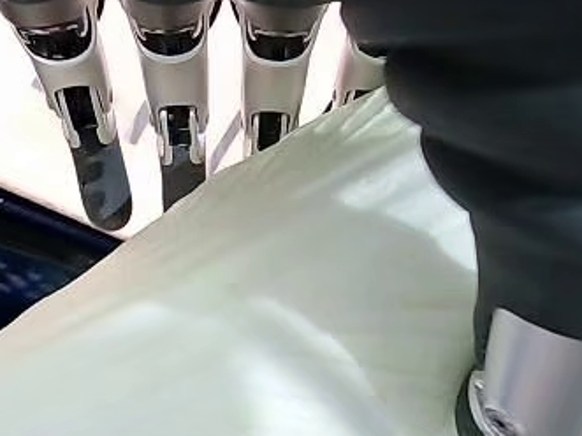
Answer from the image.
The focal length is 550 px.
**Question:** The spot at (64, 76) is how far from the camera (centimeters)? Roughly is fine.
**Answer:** The distance from the camera to the spot at (64, 76) is 13 cm.

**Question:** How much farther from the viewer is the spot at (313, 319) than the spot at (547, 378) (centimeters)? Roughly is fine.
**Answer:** The spot at (313, 319) sits deeper in the scene than the spot at (547, 378), by 3 cm.

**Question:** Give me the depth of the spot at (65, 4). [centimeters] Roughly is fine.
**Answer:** In this image, the depth of the spot at (65, 4) is roughly 11 cm.

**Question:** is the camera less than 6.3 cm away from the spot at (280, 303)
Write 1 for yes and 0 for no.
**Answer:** 0

